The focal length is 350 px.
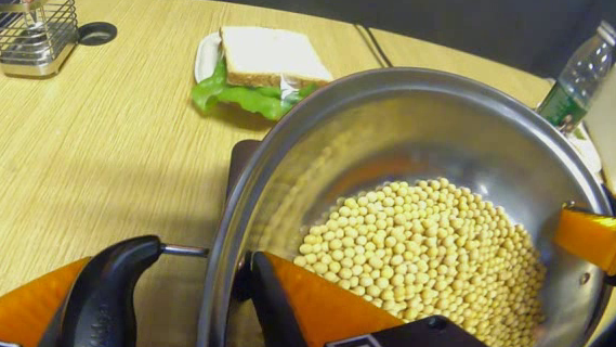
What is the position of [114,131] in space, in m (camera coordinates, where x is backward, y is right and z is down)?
(-0.306, -0.194, -0.045)

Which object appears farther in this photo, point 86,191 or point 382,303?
point 86,191

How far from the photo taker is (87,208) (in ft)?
0.816

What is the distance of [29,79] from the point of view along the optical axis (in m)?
0.301

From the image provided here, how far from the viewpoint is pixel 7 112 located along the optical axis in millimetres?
267

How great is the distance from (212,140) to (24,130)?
0.668 ft

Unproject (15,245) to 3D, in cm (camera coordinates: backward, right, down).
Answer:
(-20.2, -22.2, 8.2)

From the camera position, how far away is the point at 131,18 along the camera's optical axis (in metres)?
0.416

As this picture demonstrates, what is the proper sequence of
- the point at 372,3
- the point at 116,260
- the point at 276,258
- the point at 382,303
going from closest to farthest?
the point at 116,260
the point at 276,258
the point at 382,303
the point at 372,3

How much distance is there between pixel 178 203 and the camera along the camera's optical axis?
0.935 feet

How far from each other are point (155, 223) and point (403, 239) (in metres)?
0.193

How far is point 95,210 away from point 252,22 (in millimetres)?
407

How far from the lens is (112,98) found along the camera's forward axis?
33.1 cm

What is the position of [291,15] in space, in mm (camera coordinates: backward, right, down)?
(-540, -11, -299)

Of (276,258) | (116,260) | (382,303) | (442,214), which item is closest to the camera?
(116,260)

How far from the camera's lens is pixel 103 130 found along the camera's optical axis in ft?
0.992

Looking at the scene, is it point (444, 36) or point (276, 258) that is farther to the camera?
point (444, 36)

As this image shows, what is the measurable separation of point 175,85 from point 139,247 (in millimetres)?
298

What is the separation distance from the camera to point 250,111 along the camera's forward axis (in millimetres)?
353

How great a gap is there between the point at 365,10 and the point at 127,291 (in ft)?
1.968

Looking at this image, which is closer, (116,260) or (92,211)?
(116,260)

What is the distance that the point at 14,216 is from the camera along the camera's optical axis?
0.705 feet

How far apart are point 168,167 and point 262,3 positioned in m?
0.394
